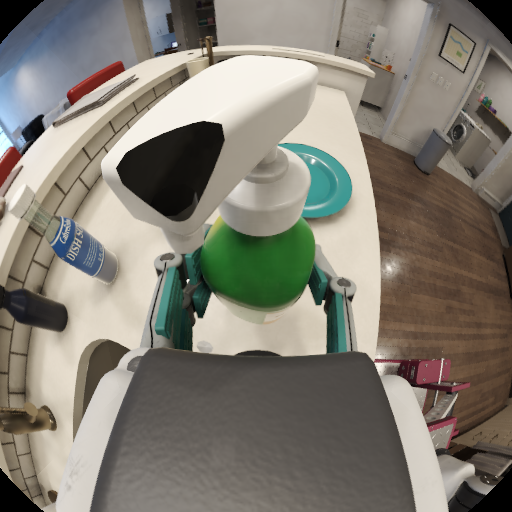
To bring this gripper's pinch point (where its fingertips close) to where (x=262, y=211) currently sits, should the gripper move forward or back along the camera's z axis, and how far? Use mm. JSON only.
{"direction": "back", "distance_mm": 81}

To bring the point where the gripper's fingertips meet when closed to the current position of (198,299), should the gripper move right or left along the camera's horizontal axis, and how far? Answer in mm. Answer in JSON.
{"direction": "left", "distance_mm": 34}

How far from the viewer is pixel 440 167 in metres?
1.861

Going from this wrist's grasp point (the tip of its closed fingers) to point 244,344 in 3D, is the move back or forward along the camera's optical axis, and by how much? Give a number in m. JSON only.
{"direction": "forward", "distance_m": 0.099}

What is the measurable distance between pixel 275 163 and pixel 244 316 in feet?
0.382

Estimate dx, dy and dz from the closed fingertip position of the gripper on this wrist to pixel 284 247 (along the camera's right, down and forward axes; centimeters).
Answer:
(1.0, -0.9, -5.3)

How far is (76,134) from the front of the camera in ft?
0.816

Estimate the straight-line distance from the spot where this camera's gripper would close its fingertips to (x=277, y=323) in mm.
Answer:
138

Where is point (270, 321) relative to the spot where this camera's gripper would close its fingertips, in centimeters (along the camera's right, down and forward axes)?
(0.9, 4.5, 1.5)

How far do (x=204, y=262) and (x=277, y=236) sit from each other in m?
0.042

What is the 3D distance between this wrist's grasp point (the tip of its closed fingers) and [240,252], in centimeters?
5.4

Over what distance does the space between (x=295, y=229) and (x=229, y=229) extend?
2.8 cm

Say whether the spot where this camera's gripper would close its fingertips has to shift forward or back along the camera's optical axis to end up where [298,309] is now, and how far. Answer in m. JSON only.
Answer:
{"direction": "forward", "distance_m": 0.117}

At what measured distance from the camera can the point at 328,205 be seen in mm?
296

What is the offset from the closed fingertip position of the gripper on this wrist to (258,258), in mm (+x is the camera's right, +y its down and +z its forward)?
(-1, -4, -54)

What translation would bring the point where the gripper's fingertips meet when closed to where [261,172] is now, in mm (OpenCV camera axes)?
(0, -28, -83)

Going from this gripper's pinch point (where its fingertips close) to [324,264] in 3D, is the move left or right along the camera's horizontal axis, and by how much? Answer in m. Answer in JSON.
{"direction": "right", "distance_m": 0.039}

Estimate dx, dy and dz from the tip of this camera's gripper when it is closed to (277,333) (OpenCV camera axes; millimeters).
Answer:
(25, 92, 104)

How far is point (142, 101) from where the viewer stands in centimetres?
39.9

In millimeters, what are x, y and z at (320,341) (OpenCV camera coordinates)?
(83, 109, 231)
